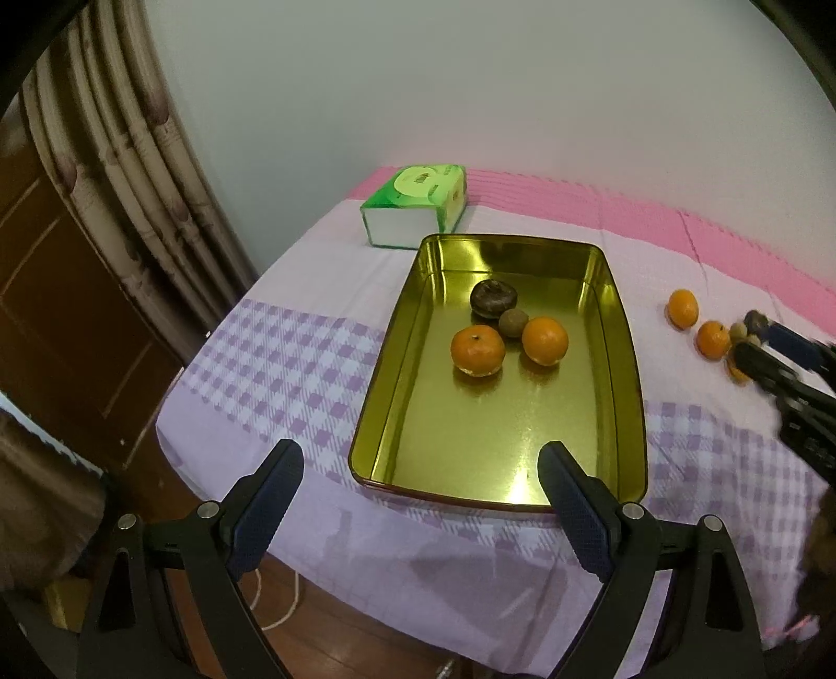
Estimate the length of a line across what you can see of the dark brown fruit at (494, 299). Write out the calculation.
Real span ≈ 4.1 cm
Edge pixels: (471, 292), (514, 306)
Span in pixels = √((514 − 471)² + (306 − 292)²) = 45 px
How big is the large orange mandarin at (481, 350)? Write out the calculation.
Real span ≈ 4.1 cm
Edge pixels: (450, 350), (504, 350)
Span in pixels = 504 − 450 = 54 px
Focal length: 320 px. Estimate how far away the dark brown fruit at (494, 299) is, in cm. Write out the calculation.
Depth = focal length × real span ÷ span in pixels = 320 × 4.1 ÷ 45 = 29.2 cm
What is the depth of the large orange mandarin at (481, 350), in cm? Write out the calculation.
Depth = focal length × real span ÷ span in pixels = 320 × 4.1 ÷ 54 = 24.3 cm
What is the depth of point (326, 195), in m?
0.682
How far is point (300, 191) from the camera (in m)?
0.697
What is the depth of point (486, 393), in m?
0.245
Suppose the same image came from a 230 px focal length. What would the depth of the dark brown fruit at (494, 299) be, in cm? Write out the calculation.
Depth = focal length × real span ÷ span in pixels = 230 × 4.1 ÷ 45 = 21.0 cm
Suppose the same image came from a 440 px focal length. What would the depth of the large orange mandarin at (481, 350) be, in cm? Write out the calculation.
Depth = focal length × real span ÷ span in pixels = 440 × 4.1 ÷ 54 = 33.4 cm
